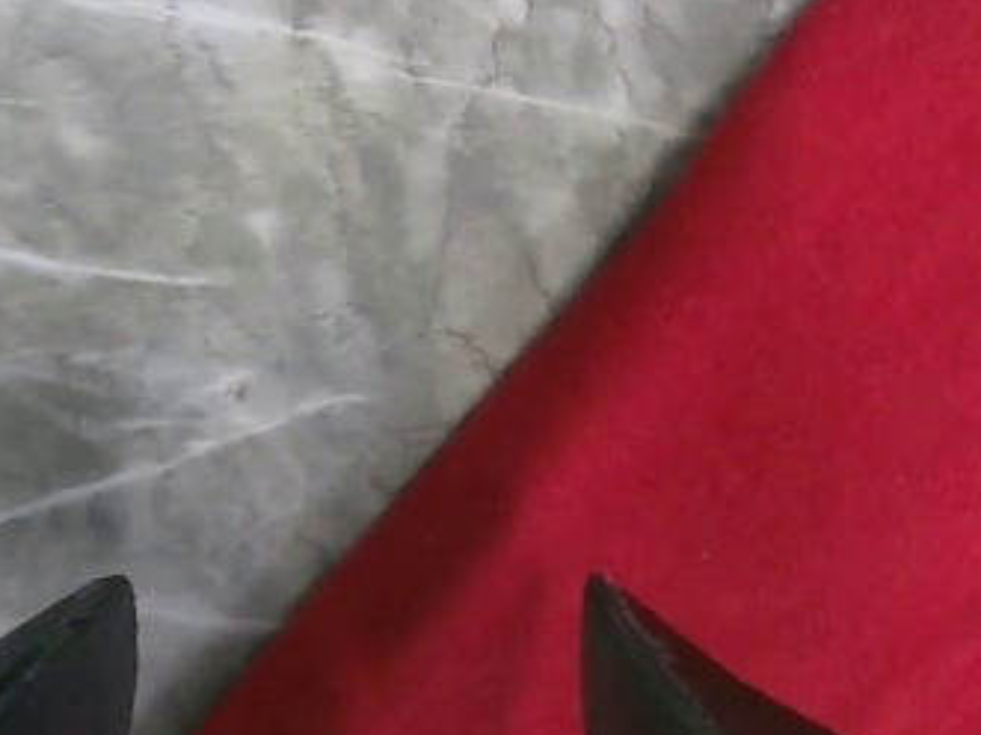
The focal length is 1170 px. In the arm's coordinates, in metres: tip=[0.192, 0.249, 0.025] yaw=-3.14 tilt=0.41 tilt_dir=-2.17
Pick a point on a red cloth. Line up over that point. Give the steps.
Red cloth: at (935, 410)
Where the gripper would land: (329, 537)
Offset right in the picture ≈ 0.091 m
Offset up in the picture ≈ 0.011 m
Picture right, in the arm's axes = (cos(yaw), sin(yaw)) = (cos(-3.14), sin(-3.14)) = (-1.000, -0.002)
Picture up, in the arm's axes = (-sin(yaw), cos(yaw)) = (0.002, -1.000)
Move = offset right × picture right + offset up × picture up = 0.091 × (-1.000, -0.002) + 0.011 × (0.002, -1.000) = (-0.091, -0.011) m
Target = tip + move = (0.192, 0.249) + (-0.091, -0.011) = (0.101, 0.238) m
Distance to move = √((-0.091)² + (-0.011)²) = 0.092 m
Lined up to begin with (within 0.02 m)? 0.092 ≥ 0.02, so no
